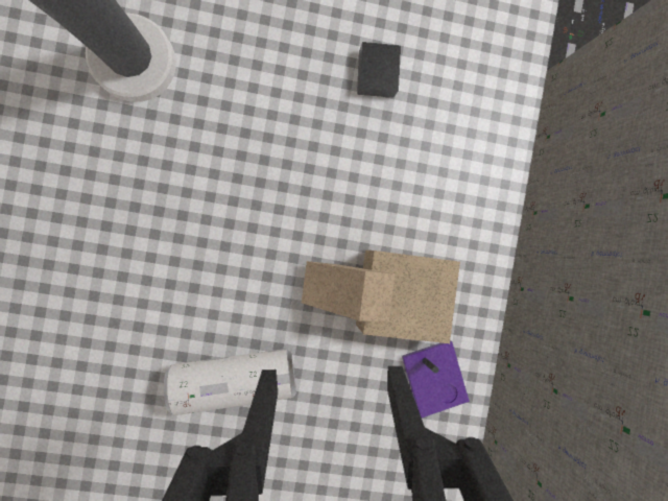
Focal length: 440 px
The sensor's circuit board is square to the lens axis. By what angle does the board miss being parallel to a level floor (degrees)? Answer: 6
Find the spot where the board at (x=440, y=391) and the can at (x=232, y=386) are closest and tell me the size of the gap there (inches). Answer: 5.1
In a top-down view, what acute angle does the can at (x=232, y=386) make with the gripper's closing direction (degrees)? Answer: 5
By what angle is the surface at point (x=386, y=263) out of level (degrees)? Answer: 0
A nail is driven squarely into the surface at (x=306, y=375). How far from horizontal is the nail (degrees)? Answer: 90
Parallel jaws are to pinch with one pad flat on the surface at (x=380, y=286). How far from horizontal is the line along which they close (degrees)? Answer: 58
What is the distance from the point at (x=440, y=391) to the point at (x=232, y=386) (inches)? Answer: 9.7
